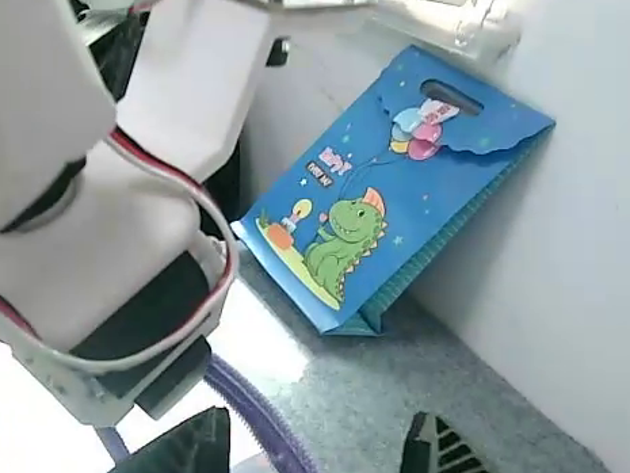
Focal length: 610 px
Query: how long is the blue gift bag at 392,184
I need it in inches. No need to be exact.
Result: 10 inches.
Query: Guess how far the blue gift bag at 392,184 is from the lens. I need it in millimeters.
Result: 531 millimeters.
